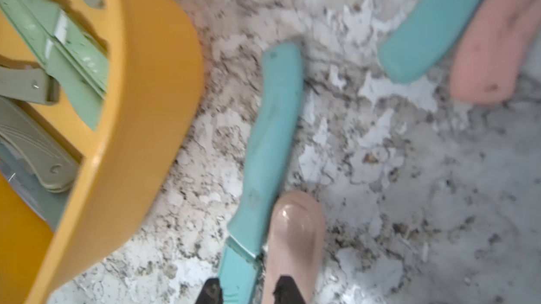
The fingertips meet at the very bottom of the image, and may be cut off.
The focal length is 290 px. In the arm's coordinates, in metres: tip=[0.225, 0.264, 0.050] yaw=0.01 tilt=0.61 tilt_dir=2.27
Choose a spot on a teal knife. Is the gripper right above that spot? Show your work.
Teal knife: at (273, 123)
Spot straight below the gripper: (270, 260)
Gap right in the picture ≈ 0.002 m
Gap up in the picture ≈ 0.053 m
Picture right, in the arm's axes = (cos(yaw), sin(yaw)) = (cos(0.01), sin(0.01)) = (1.000, 0.010)
Picture up, in the arm's axes = (-sin(yaw), cos(yaw)) = (-0.010, 1.000)
Move = gap right · picture right + gap up · picture up = 0.002 · (1.000, 0.010) + 0.053 · (-0.010, 1.000) = (0.001, 0.053) m
Target = tip + move = (0.225, 0.264) + (0.001, 0.053) = (0.226, 0.317) m
Length of the move = √(0.001² + 0.053²) = 0.053 m
Lined up (within 0.02 m)? 0.053 ≥ 0.02, so no
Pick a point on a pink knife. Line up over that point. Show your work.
Pink knife: at (295, 232)
Spot straight below the gripper: (270, 260)
Gap right in the picture ≈ 0.010 m
Gap up in the picture ≈ 0.013 m
Picture right, in the arm's axes = (cos(yaw), sin(yaw)) = (cos(0.01), sin(0.01)) = (1.000, 0.010)
Picture up, in the arm's axes = (-sin(yaw), cos(yaw)) = (-0.010, 1.000)
Move = gap right · picture right + gap up · picture up = 0.010 · (1.000, 0.010) + 0.013 · (-0.010, 1.000) = (0.010, 0.013) m
Target = tip + move = (0.225, 0.264) + (0.010, 0.013) = (0.235, 0.277) m
Length of the move = √(0.010² + 0.013²) = 0.016 m
Lined up already (within 0.02 m)? 0.016 < 0.02, so yes
